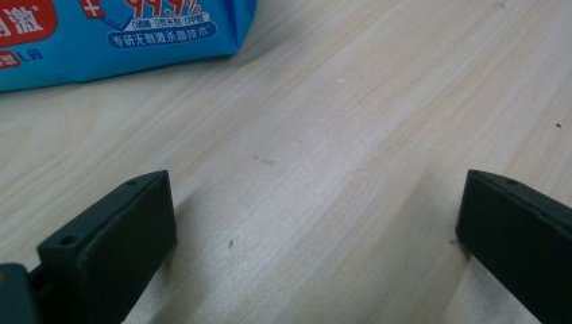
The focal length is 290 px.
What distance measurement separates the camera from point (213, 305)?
88 mm

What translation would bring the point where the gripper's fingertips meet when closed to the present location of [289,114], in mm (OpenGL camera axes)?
(-9, 22, -8)

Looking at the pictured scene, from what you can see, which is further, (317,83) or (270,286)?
(317,83)

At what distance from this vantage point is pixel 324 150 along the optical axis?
0.367 feet

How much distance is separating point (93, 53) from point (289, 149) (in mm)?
84

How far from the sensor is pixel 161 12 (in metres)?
0.104

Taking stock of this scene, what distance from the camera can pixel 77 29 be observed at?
0.105 m

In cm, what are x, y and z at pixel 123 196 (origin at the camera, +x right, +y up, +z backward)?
(-3.8, -0.8, -6.8)

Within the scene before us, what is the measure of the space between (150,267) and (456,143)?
11.3cm

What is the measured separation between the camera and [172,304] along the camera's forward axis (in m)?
0.088

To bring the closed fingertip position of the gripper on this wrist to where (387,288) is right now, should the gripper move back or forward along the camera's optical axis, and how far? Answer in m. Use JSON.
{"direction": "back", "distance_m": 0.021}

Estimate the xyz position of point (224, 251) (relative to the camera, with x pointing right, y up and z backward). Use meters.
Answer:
(-0.020, -0.029, -0.095)

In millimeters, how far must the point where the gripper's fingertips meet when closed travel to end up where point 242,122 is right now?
33

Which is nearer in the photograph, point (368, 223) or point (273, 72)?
point (368, 223)

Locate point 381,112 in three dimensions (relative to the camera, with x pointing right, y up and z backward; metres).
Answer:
(0.039, 0.020, -0.120)

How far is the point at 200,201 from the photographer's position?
10.2 centimetres

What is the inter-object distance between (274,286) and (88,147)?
0.288 ft

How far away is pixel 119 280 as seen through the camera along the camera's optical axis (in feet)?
0.202

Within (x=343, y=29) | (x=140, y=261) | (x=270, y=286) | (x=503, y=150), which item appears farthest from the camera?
(x=343, y=29)

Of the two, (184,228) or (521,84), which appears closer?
(184,228)

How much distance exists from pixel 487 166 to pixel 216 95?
110 millimetres

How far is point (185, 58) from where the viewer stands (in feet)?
0.400

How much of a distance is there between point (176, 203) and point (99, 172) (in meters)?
0.033

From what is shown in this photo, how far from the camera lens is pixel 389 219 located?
0.328 ft

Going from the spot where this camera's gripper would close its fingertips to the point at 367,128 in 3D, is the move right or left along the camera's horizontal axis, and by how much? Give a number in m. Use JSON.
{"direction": "right", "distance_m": 0.022}

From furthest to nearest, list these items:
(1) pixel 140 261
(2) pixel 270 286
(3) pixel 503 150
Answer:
(3) pixel 503 150
(2) pixel 270 286
(1) pixel 140 261

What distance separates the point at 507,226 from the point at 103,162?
0.423ft
